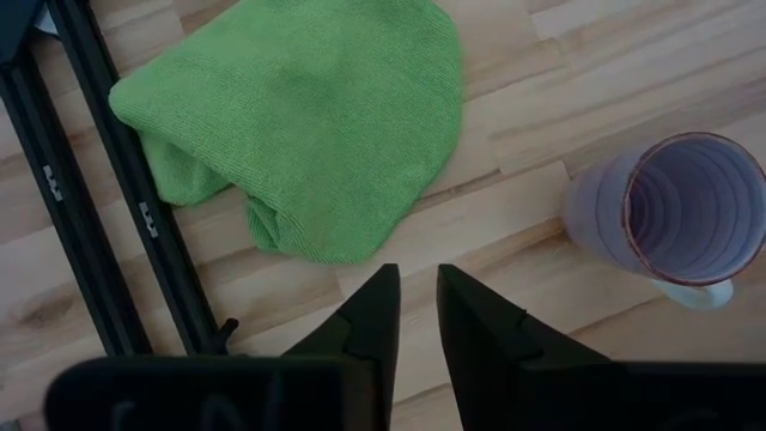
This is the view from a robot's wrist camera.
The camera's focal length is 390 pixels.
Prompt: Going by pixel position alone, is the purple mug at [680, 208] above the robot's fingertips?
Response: yes

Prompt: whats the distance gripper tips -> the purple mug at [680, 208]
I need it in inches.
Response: about 10 inches

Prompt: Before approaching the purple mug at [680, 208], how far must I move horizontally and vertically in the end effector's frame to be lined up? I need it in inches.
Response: 8 inches right, then 1 inch down

